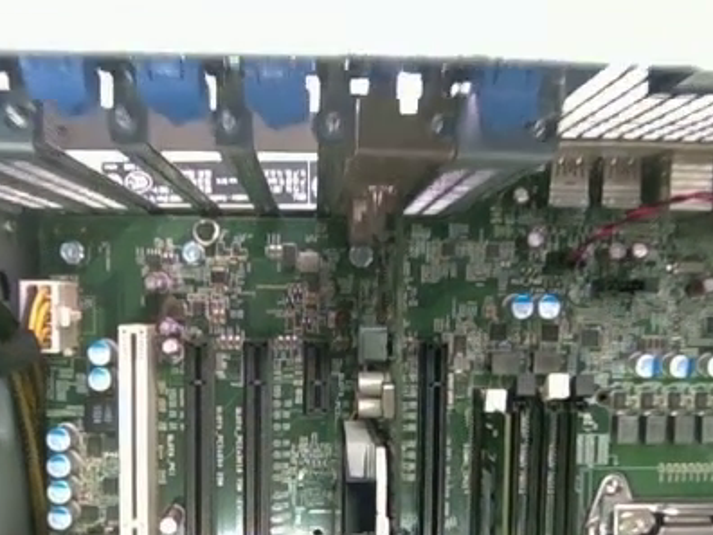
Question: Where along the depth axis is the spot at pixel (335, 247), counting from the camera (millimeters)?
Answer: 251 mm

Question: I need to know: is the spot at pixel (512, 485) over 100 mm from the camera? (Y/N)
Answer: Y

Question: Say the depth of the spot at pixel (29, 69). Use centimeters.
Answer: 12.6 cm

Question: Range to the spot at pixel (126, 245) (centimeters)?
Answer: 24.6 cm

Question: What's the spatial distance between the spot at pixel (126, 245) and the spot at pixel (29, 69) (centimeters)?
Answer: 12.5 cm

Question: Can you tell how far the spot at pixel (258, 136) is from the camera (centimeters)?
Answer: 14.6 cm

